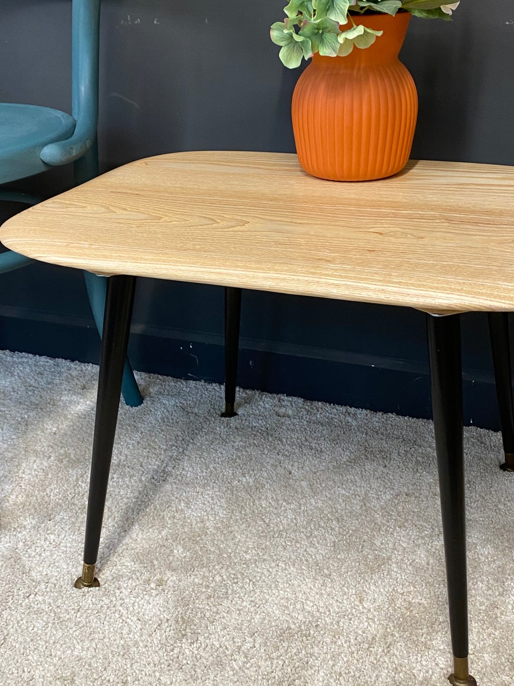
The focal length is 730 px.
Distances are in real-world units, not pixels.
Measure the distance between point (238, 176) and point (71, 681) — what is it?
2.04 feet

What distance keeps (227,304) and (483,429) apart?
49 cm

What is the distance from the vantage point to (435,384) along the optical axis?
688mm

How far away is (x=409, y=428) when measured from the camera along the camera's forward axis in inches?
48.8

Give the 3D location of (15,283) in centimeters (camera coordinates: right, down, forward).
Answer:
(-49, -12, 148)

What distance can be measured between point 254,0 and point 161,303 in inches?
22.0

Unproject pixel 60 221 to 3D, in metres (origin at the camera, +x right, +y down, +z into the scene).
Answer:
(-0.21, -0.13, 0.77)

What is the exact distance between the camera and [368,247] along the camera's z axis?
26.9 inches

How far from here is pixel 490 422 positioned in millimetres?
1239

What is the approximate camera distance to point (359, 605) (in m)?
0.89

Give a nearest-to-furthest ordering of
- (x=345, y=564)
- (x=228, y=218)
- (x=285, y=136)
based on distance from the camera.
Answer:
(x=228, y=218)
(x=345, y=564)
(x=285, y=136)

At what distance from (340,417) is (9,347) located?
726 millimetres

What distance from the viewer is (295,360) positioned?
4.32ft

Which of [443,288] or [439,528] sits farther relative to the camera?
[439,528]

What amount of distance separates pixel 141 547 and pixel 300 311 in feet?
1.65

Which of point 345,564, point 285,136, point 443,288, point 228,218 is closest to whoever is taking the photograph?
point 443,288

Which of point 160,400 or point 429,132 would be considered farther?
point 160,400

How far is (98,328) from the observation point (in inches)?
53.2

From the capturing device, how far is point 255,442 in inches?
47.6

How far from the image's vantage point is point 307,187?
88 centimetres

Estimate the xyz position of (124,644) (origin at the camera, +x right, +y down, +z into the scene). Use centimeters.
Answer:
(-15, 34, 85)

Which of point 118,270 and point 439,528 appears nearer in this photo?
point 118,270

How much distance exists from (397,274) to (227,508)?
553 mm
